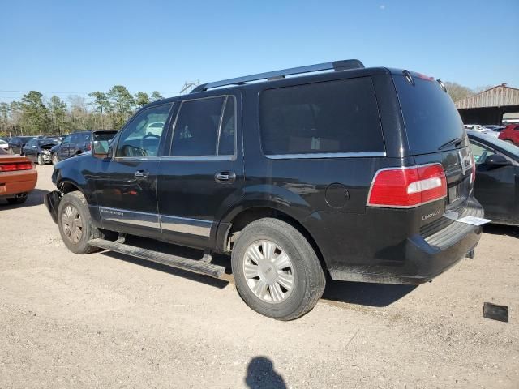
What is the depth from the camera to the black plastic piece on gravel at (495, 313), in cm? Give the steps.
Opposite edges: (482, 309), (508, 314)
True size parallel to the image plane ≈ 23.1 cm
Size in the image = √((508 - 482)² + (314 - 309)²) = 26 px
Focal length ≈ 380 px
Depth = focal length · true size / size in the image = 380 · 23.1 / 26 = 337.6 cm
